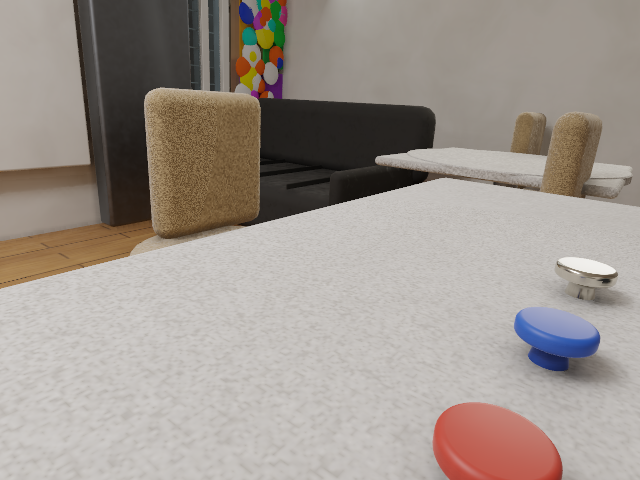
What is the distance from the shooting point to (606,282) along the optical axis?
355 millimetres

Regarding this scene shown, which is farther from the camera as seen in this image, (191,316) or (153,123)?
(153,123)

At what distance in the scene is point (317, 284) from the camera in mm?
373

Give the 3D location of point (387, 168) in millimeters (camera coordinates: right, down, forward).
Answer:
(381, -403, 2401)

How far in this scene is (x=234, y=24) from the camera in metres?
3.616

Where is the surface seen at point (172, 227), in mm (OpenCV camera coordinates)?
(-465, -39, 1342)

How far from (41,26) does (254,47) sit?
1.691 meters

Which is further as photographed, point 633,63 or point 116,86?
point 116,86

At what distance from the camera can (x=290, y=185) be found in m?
2.305

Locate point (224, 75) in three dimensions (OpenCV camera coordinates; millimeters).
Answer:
(-799, -1376, 3558)

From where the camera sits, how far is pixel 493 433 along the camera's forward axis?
17.2 centimetres

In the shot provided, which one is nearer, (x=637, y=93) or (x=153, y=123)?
(x=153, y=123)

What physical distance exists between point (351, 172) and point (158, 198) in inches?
42.28

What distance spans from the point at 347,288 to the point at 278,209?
1.993 metres

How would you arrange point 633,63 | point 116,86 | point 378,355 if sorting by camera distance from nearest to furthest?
point 378,355 < point 633,63 < point 116,86

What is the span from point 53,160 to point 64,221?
46.3cm

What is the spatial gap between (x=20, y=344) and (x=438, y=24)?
348.7cm

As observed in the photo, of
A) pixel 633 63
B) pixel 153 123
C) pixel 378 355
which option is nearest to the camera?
pixel 378 355

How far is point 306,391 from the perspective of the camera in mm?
234

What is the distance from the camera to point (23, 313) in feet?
0.978

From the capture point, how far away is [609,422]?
224 millimetres

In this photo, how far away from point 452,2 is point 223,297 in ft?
11.113

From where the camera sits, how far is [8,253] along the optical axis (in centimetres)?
248.3
